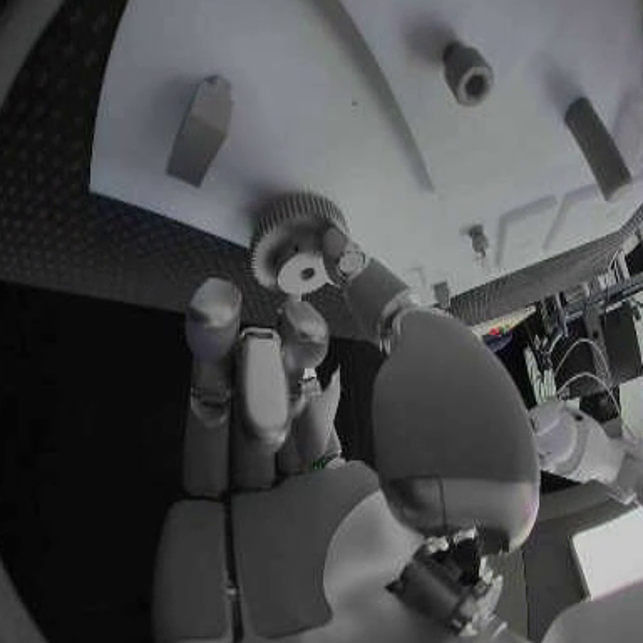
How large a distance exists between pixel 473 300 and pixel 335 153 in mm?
387

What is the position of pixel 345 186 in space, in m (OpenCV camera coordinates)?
(0.012, -0.058, 0.113)

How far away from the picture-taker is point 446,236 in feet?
0.533

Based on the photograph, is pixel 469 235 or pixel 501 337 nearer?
pixel 469 235

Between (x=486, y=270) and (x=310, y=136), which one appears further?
(x=486, y=270)

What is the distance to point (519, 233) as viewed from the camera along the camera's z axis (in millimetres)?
146

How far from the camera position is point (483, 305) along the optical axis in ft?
1.331

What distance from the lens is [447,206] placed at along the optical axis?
13.1 centimetres

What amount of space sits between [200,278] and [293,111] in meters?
0.141

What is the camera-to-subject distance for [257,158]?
0.090 m

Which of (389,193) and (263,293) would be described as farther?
(263,293)

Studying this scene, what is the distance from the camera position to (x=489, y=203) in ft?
0.410

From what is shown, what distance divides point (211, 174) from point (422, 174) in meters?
0.108

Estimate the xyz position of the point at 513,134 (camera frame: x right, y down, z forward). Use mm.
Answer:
(86, -72, 67)

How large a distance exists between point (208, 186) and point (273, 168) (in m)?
0.034

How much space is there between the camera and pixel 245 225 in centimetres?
13.0

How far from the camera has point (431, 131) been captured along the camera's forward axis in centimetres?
7.2
